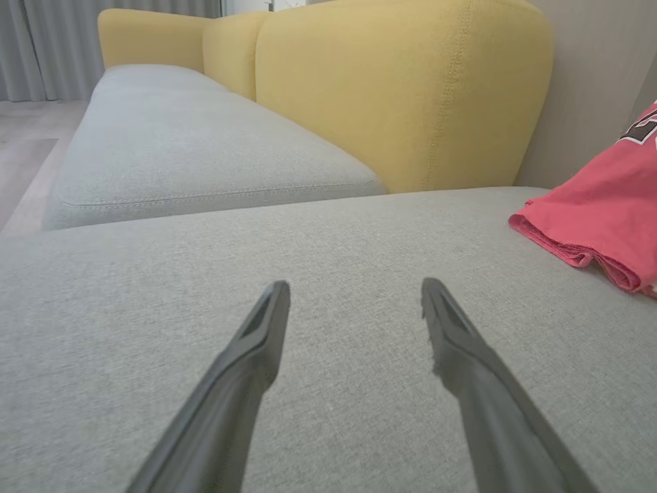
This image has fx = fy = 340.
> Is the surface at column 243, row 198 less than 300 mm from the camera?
no
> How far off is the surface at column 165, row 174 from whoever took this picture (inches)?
20.5 in
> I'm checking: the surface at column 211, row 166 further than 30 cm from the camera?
yes
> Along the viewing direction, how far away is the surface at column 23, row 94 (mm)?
2721 mm
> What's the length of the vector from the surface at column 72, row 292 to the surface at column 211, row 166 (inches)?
14.6 in
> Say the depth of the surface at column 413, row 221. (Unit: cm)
36.2 cm
